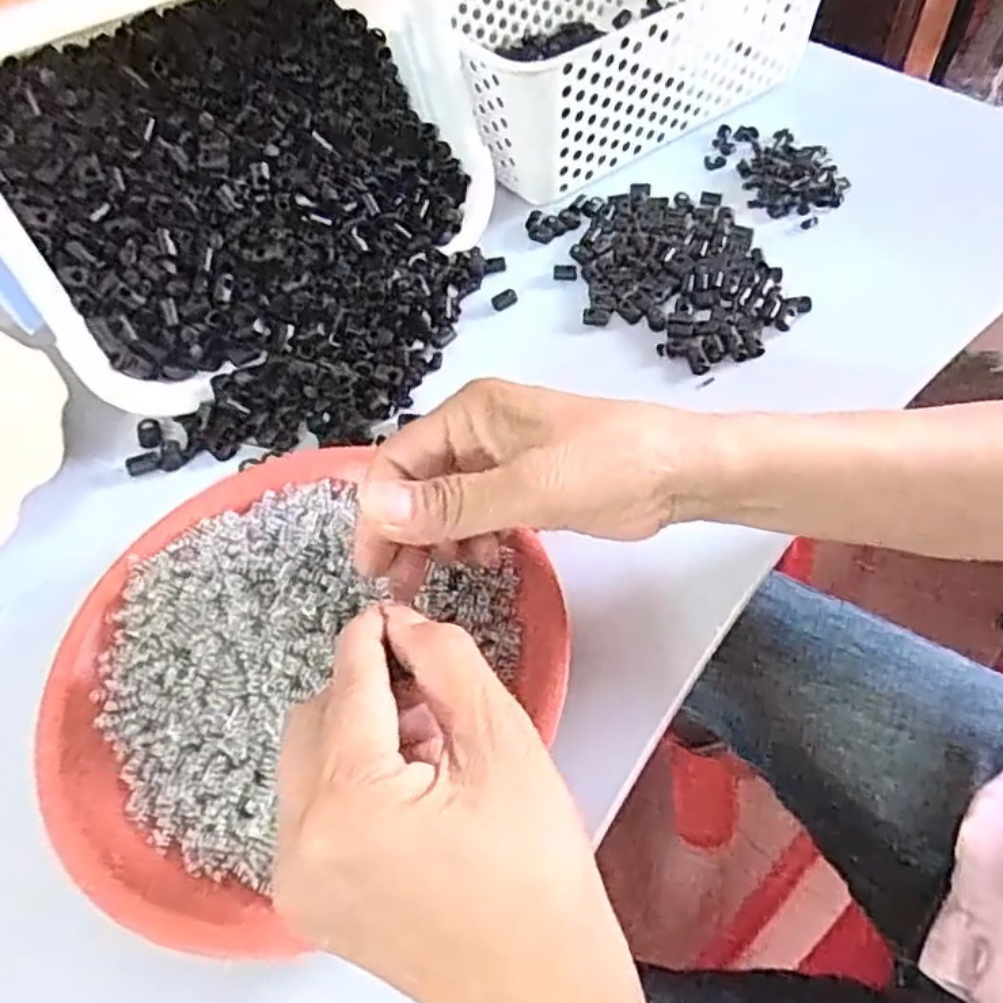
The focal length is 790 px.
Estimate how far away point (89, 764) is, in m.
0.303
